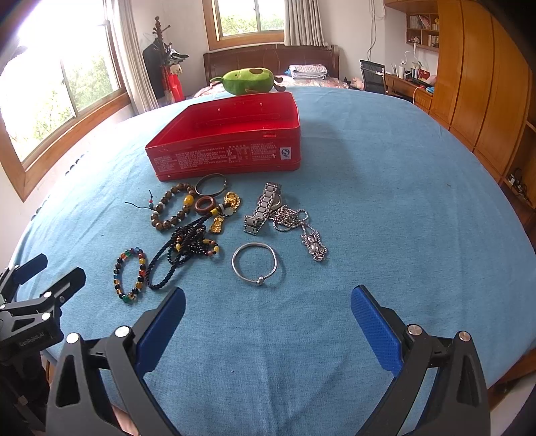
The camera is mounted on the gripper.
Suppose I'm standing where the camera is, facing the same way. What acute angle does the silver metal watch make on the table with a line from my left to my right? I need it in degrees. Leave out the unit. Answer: 62
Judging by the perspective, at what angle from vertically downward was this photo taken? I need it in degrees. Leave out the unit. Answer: 42
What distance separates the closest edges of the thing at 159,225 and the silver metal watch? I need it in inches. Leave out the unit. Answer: 3.3
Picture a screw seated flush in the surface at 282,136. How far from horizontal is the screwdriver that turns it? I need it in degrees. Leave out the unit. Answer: 2
